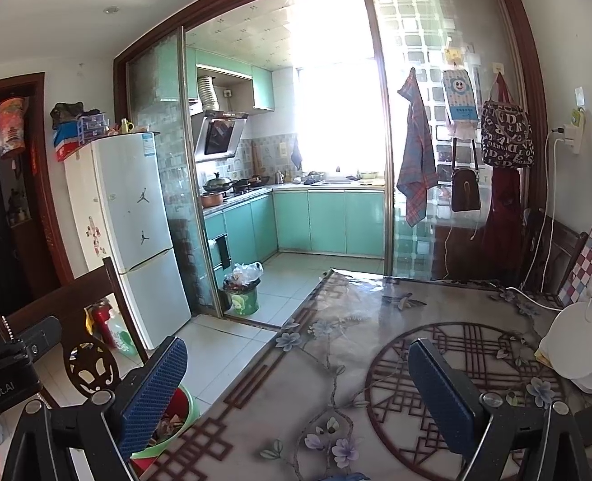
The spot at pixel (122, 167) is less than 0.96 meters from camera, true?

No

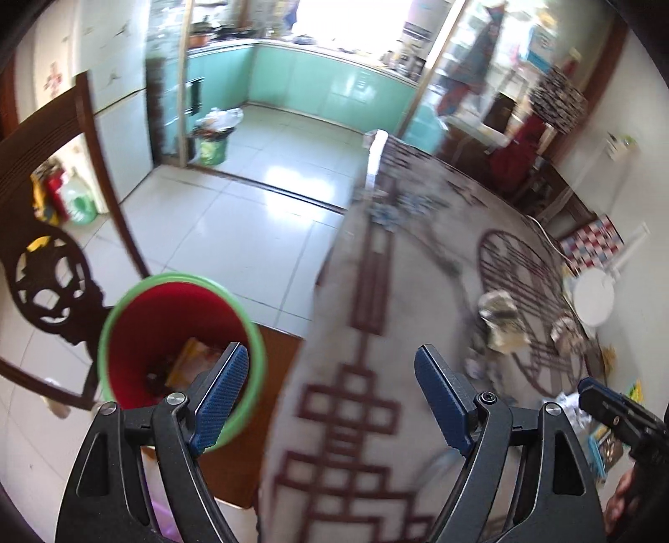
The spot at pixel (155, 203) is less than 2.6 meters from camera, true?

Yes

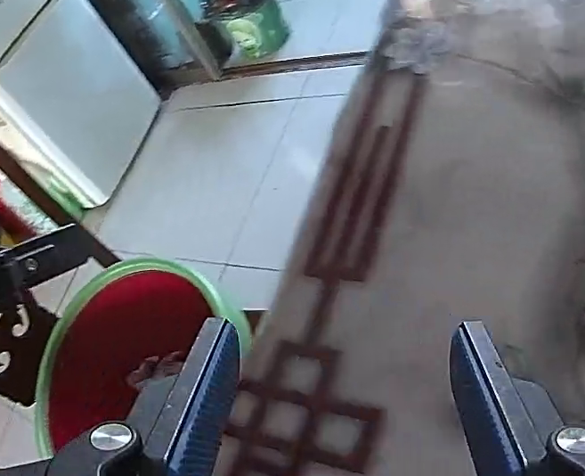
The spot at pixel (96, 34) is less than 0.71 meters from camera, true?

No

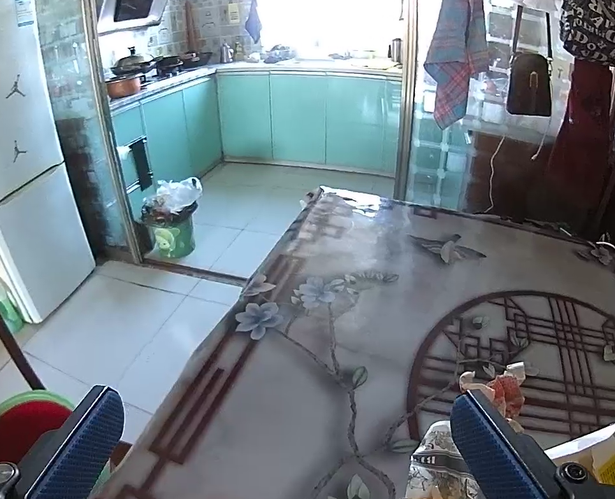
The spot at pixel (243, 2) is less than 1 meter from camera, true?

No

